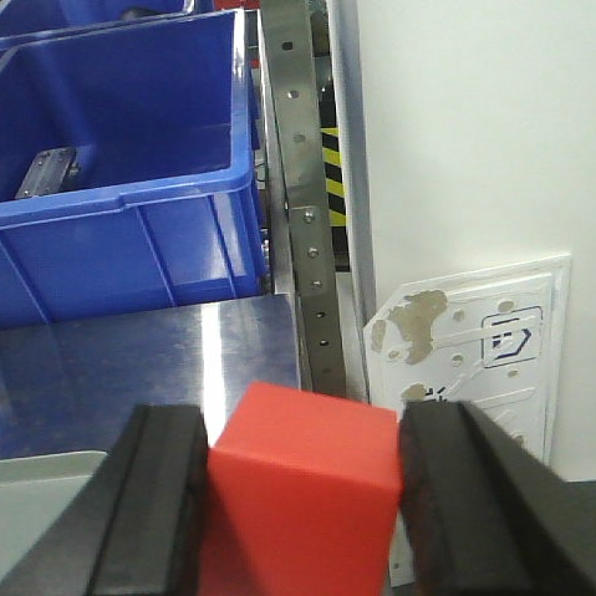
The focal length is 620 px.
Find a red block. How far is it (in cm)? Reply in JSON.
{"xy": [306, 475], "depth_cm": 9.5}
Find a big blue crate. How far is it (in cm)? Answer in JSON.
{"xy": [157, 230], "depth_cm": 61.1}
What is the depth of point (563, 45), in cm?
76.1
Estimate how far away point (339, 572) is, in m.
0.10
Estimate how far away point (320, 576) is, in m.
0.10
